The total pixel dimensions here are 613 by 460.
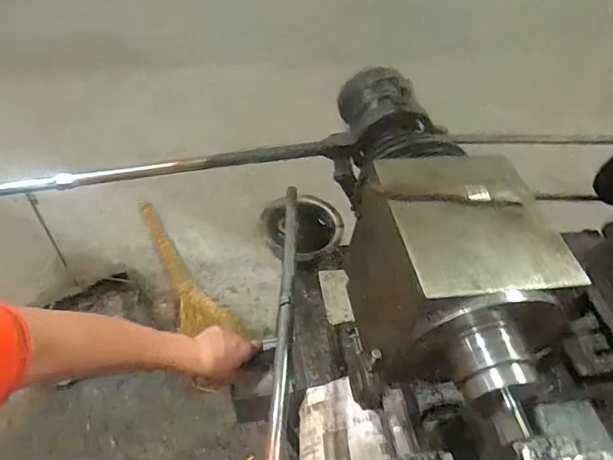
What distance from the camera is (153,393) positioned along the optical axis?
1.370 m

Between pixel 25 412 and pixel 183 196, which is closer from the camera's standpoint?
pixel 25 412

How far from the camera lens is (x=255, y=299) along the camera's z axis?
5.249 ft

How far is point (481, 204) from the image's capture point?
1.528 ft

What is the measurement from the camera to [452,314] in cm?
40.0

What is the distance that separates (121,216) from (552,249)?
1.562 meters

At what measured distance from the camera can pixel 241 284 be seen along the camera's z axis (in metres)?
1.643

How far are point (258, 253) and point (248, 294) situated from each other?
151 mm

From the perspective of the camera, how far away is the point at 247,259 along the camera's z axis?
167.8 cm

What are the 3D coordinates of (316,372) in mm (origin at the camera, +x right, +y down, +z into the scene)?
(13, 206, 673)

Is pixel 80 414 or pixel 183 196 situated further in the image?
pixel 183 196

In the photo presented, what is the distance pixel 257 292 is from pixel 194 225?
37.8cm

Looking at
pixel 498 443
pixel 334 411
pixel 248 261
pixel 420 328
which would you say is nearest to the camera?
pixel 420 328

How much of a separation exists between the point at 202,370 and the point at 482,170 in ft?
1.342

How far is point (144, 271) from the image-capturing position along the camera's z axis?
5.267 feet

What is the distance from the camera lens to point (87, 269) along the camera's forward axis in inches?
57.67

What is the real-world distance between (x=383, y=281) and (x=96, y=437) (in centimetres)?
114.7

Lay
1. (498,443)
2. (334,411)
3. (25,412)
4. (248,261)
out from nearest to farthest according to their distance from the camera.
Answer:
(498,443) < (334,411) < (25,412) < (248,261)

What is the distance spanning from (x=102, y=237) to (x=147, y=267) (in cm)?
20.1

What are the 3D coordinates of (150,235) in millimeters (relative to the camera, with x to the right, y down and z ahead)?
(-568, 20, 1678)

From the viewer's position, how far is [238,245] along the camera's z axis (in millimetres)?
1704

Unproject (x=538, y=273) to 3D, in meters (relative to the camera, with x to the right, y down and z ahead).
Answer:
(0.207, 0.039, 0.418)
